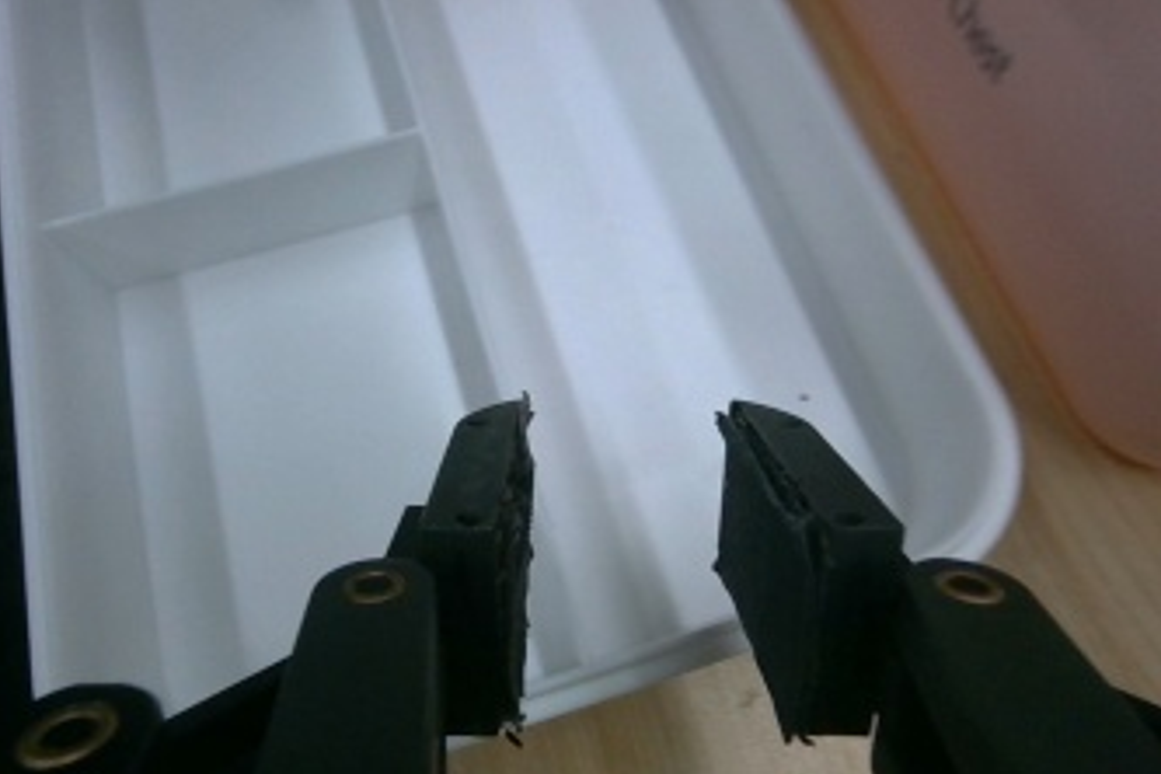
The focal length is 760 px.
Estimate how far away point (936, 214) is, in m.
0.17
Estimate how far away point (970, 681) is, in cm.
5.8
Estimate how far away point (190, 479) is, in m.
0.15
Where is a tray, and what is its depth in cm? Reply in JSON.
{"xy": [378, 214], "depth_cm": 17.0}
